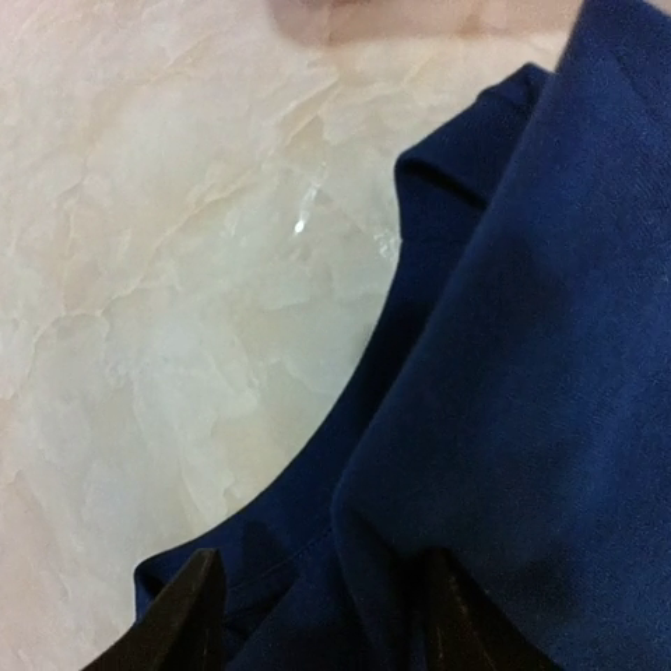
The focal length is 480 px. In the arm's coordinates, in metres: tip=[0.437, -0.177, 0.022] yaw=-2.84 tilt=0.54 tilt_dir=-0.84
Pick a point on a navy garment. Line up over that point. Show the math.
Navy garment: pixel (550, 415)
Going straight down, the gripper lands at: (338, 547)
Error right in the image ≈ 0.048 m
Error up in the image ≈ 0.033 m
Image right, in the arm's axes = (cos(yaw), sin(yaw)) = (cos(-2.84), sin(-2.84)) = (-0.955, -0.297)
Image up, in the arm's axes = (-sin(yaw), cos(yaw)) = (0.297, -0.955)
Move = error right · image right + error up · image up = 0.048 · (-0.955, -0.297) + 0.033 · (0.297, -0.955) = (-0.036, -0.046) m
New position = tip + move = (0.437, -0.177) + (-0.036, -0.046) = (0.401, -0.223) m
Length of the move = √((-0.036)² + (-0.046)²) = 0.058 m
Lined up already (within 0.02 m)? 0.058 ≥ 0.02, so no
